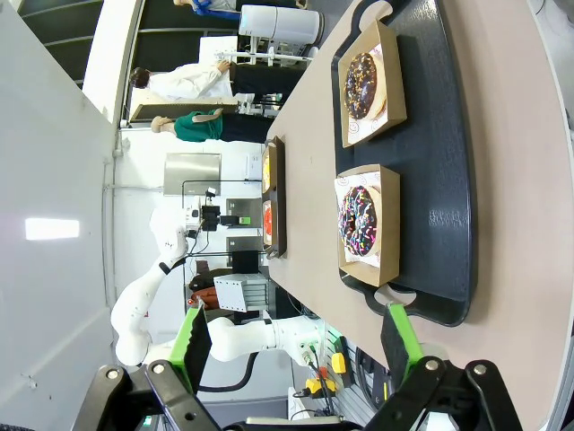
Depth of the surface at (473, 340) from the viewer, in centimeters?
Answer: approx. 25.8 cm
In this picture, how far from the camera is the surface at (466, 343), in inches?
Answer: approx. 10.5 in
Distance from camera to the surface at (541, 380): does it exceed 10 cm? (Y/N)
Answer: Y
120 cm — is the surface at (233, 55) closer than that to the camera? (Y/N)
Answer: N
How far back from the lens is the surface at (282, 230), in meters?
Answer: approx. 0.982 m
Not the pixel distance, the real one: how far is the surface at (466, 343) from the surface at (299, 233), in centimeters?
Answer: approx. 60.7 cm
